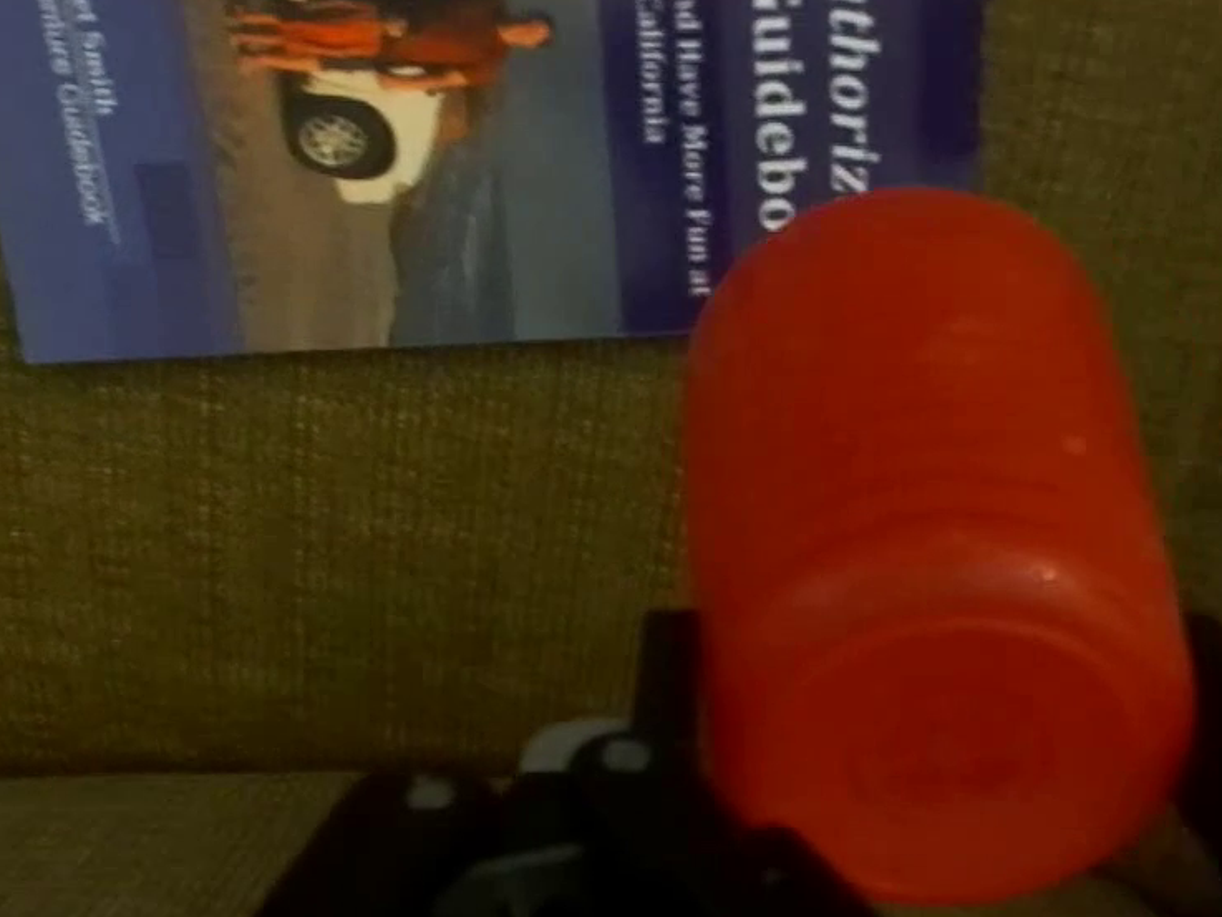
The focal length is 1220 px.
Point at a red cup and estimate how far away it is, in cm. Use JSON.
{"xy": [927, 554], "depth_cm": 13.3}
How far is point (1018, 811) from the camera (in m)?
0.145
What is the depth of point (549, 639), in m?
0.339
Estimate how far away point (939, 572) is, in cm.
13.3
